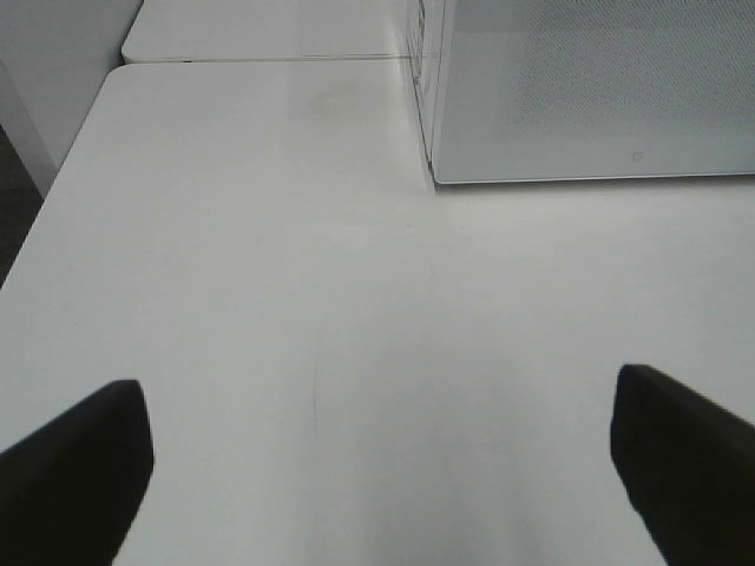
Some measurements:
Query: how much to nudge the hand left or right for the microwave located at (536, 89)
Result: 13.2 cm to the right.
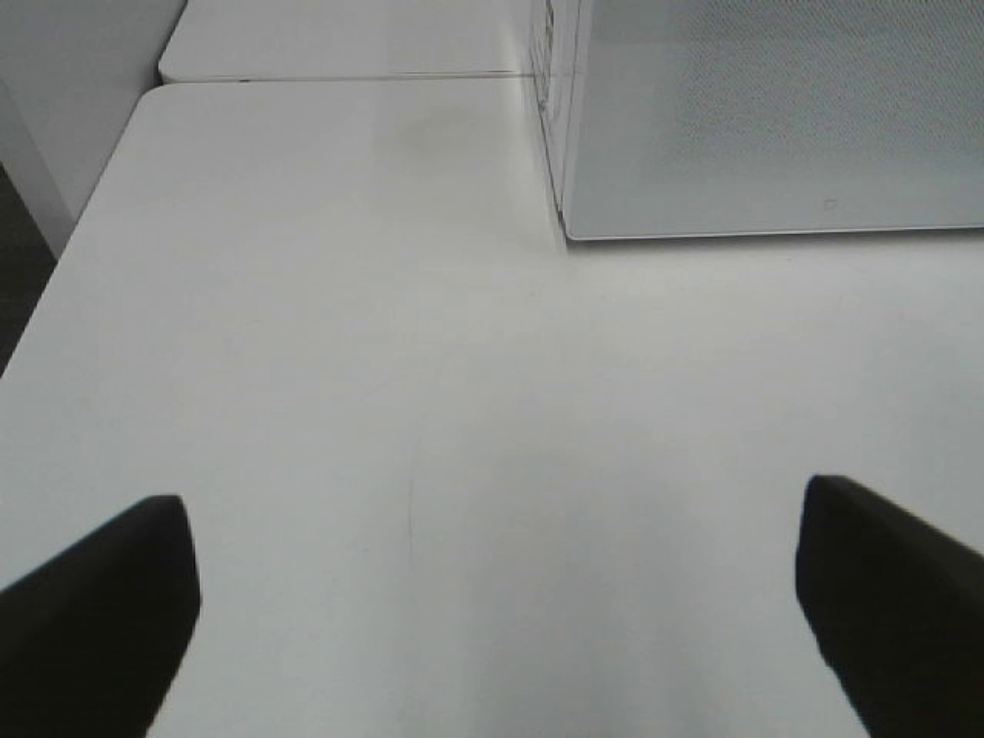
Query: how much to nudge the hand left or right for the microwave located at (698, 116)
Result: 12.9 cm to the right.
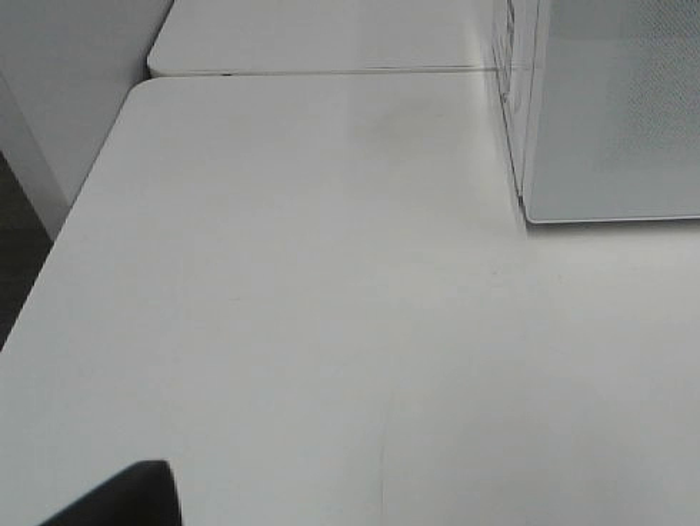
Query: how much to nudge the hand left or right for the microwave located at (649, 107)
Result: 13.2 cm to the right.
